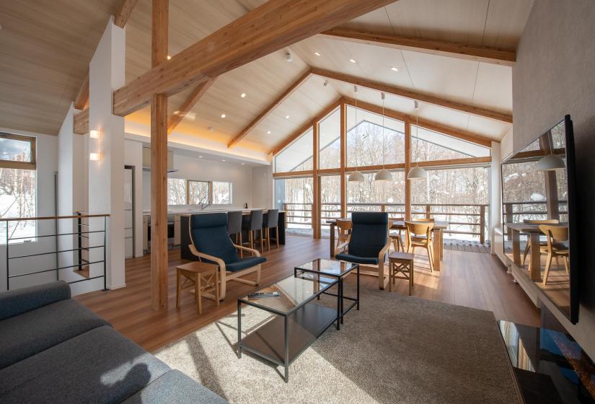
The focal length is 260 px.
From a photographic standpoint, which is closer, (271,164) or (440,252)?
(440,252)

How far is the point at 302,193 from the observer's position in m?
9.40

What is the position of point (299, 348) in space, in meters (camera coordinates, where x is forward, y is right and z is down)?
(1.96, 0.02, 1.08)

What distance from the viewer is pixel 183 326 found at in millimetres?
2604

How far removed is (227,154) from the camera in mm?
8023

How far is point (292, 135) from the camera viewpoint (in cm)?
918

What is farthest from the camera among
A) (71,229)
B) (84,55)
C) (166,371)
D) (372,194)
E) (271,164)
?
(271,164)

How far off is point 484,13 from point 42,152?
8.08m

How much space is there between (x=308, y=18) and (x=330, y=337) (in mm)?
2634

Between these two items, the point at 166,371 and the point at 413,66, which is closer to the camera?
the point at 166,371

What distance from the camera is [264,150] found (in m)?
9.39

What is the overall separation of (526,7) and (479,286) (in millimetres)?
3268

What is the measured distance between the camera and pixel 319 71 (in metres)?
6.66

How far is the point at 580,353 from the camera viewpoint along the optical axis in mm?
1566

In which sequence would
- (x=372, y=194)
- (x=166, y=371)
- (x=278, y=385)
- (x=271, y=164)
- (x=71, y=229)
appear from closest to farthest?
(x=166, y=371) < (x=278, y=385) < (x=71, y=229) < (x=372, y=194) < (x=271, y=164)

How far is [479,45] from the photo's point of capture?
3.19 metres

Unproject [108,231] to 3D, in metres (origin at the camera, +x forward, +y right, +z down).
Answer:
(3.72, -2.66, 0.41)

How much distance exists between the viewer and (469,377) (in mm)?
1841

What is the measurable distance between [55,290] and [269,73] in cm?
583

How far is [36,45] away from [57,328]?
4.47 meters

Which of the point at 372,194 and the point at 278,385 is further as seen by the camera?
the point at 372,194

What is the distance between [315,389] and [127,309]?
242 centimetres

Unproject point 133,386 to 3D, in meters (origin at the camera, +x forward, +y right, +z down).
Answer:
(1.18, -0.74, 0.82)
